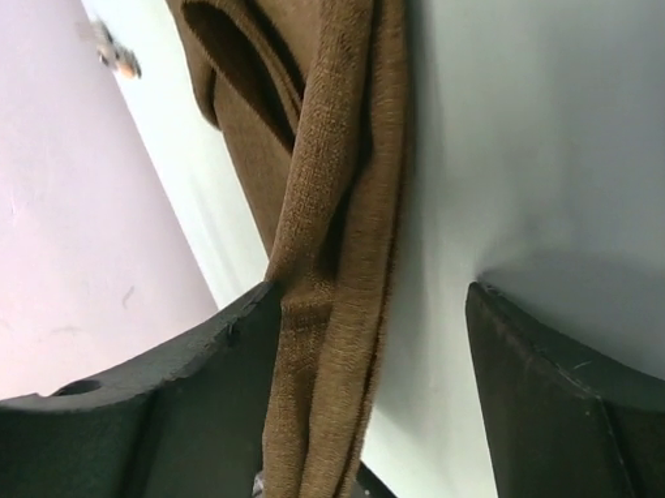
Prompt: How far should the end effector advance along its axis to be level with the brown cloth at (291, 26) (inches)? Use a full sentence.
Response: The forward offset of the brown cloth at (291, 26) from the gripper's fingertips along the tool axis is 2.2 in.

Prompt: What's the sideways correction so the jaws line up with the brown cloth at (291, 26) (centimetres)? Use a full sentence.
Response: Measured left/right from the fingertips, the brown cloth at (291, 26) sits 2.3 cm to the left.

